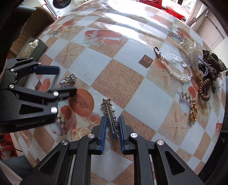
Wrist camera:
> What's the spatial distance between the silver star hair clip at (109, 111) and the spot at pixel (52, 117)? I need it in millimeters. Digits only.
79
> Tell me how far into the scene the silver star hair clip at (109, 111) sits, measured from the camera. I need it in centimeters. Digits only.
12.8
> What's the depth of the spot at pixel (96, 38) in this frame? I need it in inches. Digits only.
6.4
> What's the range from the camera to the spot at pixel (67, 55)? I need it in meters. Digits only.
0.162
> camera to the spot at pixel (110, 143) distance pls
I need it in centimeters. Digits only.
12.3
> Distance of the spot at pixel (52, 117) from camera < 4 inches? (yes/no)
yes
